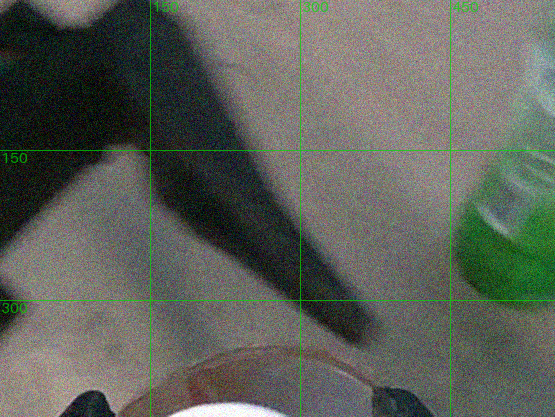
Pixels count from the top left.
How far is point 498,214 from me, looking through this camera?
Estimated at 357 mm.
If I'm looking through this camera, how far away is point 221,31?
It's about 516 mm away.
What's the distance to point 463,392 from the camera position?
Around 366 mm.
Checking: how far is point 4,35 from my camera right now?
About 155 mm from the camera.
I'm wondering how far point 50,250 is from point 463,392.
Straight line: 220 mm.
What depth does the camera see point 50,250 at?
Close to 396 mm.
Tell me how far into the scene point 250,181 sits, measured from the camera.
I'd estimate 146 mm.
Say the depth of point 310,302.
Somewhere near 155 mm.
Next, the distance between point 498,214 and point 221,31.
Somewhere around 246 mm.
